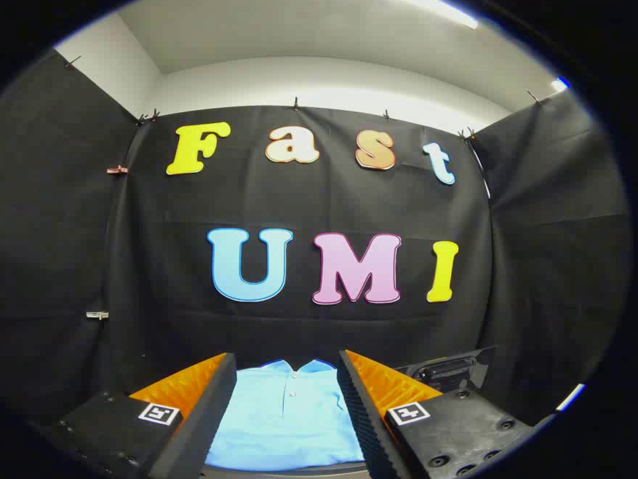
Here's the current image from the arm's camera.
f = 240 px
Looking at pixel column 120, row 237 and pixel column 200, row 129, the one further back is pixel column 200, row 129.
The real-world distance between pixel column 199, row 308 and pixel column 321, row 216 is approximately 66.6cm.
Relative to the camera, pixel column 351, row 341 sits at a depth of 90.0cm.
